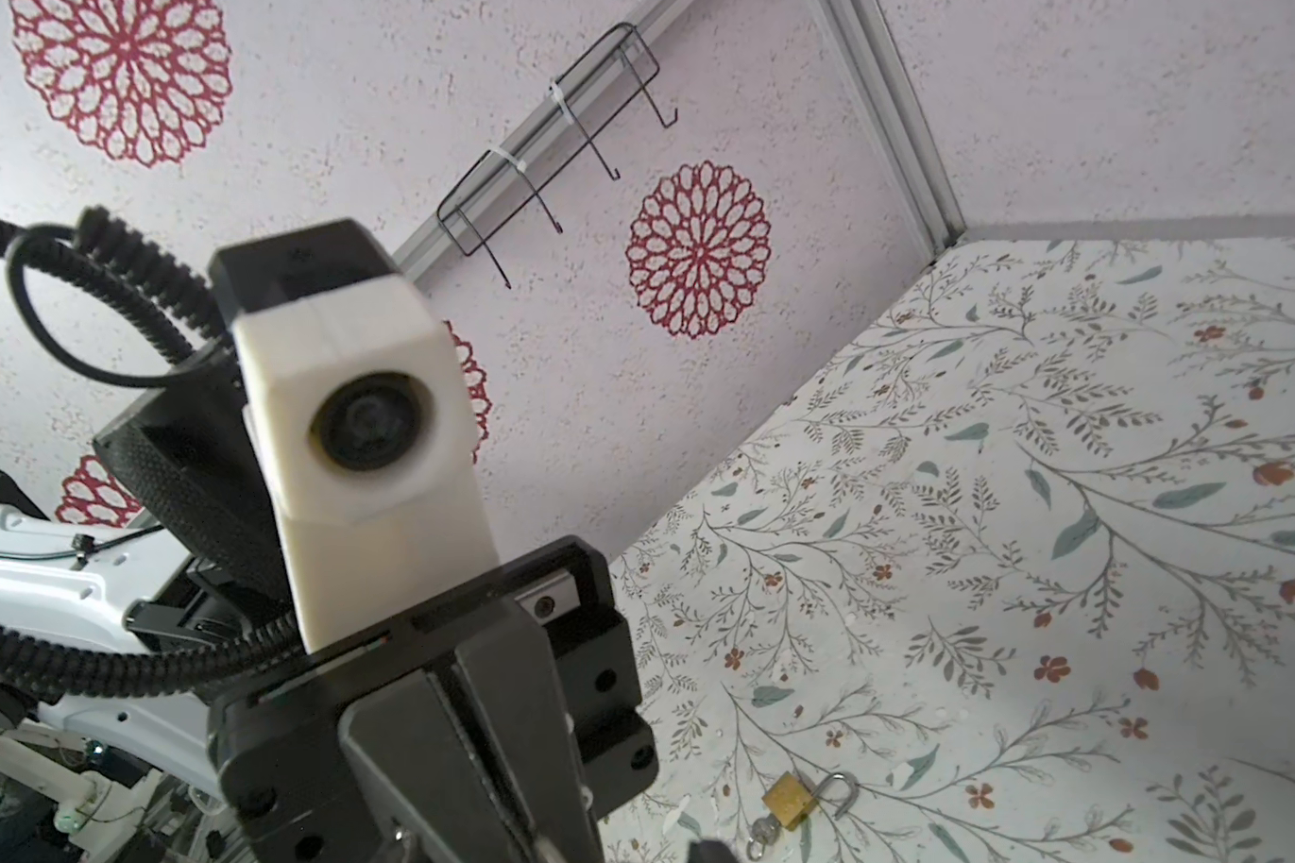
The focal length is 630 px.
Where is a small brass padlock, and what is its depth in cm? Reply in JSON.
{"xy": [792, 799], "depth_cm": 39.0}
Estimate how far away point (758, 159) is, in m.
0.687
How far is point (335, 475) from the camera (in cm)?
11.3
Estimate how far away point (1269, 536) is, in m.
0.324
